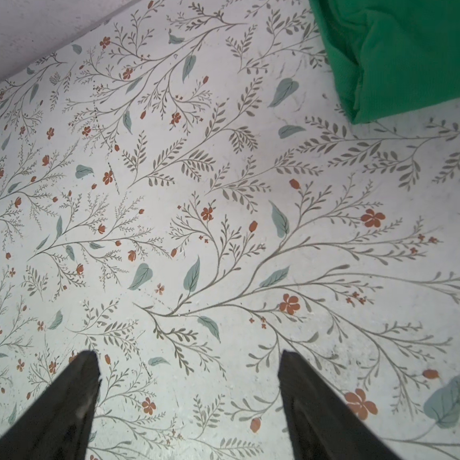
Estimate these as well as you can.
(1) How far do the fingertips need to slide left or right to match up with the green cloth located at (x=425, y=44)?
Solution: right by 17.0 cm
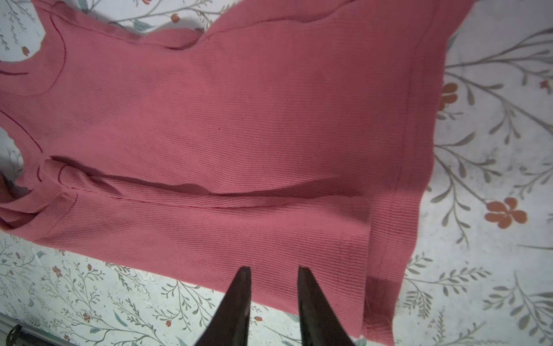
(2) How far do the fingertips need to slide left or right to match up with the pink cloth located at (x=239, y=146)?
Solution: left by 2.5 cm
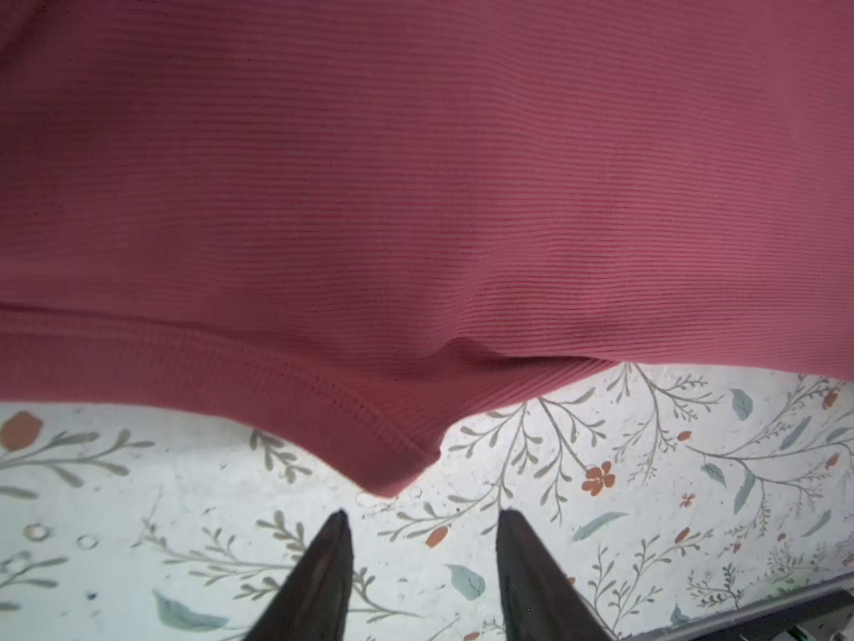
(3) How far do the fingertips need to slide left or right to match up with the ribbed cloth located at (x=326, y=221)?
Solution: left by 2.4 cm
